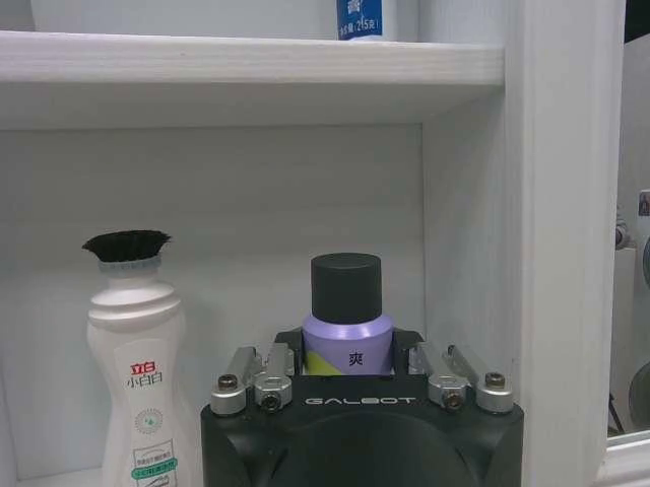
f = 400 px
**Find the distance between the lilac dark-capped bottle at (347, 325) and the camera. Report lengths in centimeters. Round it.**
Around 18 centimeters.

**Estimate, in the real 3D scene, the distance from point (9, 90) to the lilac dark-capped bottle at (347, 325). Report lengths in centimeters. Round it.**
Around 16 centimeters.

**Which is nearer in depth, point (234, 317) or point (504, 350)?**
Point (504, 350).

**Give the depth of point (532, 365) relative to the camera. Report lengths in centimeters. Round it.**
Around 16 centimeters.

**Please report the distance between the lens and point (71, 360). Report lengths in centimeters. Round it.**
Around 23 centimeters.

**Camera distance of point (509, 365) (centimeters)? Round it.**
Around 18 centimeters.

